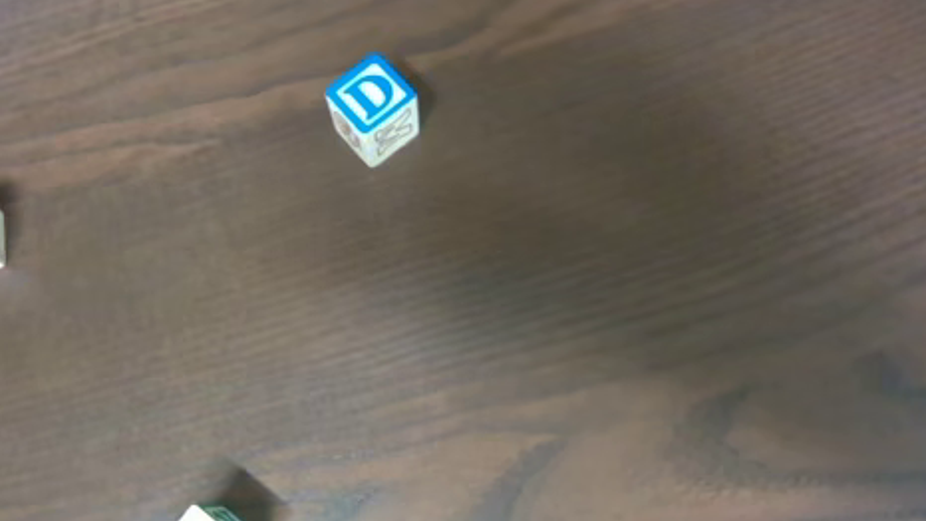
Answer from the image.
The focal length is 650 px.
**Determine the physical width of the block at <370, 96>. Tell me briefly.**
Roughly 3.4 centimetres.

